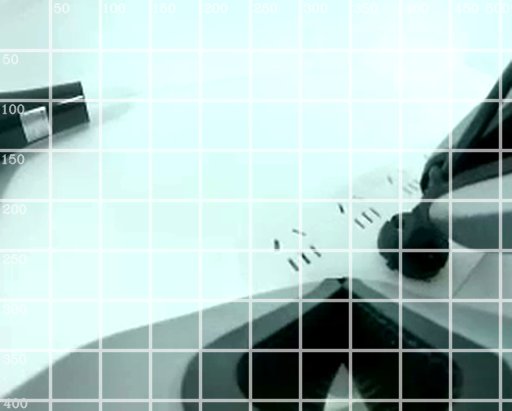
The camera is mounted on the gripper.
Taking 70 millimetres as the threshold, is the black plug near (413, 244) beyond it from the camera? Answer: yes
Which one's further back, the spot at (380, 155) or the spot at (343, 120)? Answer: the spot at (343, 120)
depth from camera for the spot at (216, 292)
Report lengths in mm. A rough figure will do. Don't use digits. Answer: one hundred sixty-one millimetres
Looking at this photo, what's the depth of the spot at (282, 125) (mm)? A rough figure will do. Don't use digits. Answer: two hundred seventy-seven millimetres
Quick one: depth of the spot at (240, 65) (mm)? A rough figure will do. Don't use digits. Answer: three hundred seventy-two millimetres
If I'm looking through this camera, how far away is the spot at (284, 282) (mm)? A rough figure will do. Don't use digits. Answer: one hundred fifty-six millimetres
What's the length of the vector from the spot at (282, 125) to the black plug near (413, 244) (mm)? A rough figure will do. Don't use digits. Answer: one hundred ninety-six millimetres
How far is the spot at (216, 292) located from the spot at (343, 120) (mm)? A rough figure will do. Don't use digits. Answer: two hundred ten millimetres
